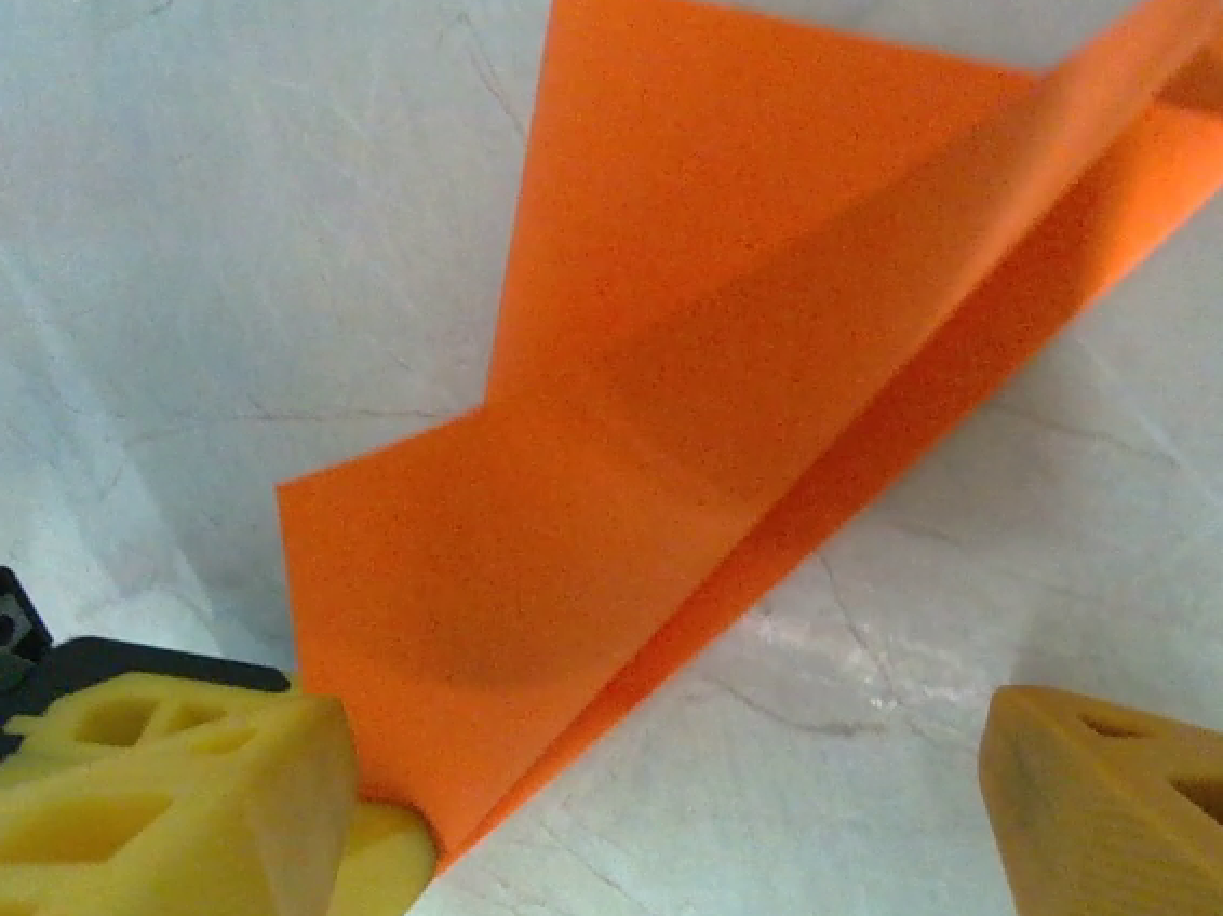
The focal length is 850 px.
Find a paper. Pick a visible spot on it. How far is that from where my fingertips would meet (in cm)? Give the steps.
Where the fingertips would meet: pixel (664, 740), depth: about 9.3 cm
Paper: pixel (798, 238), depth: about 9.6 cm
Ahead = object depth - fingertip depth = 9.6 - 9.3 = 0.3 cm
Right of the fingertips: about 1.5 cm
Down from the fingertips: about -5.6 cm
Straight-line distance = sqrt(ahead^2 + right^2 + down^2) = sqrt(0.3^2 + 1.5^2 + (-5.6)^2) = 5.8 cm
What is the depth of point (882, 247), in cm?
9.2
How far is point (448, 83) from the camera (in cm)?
12.5
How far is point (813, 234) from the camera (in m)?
0.095
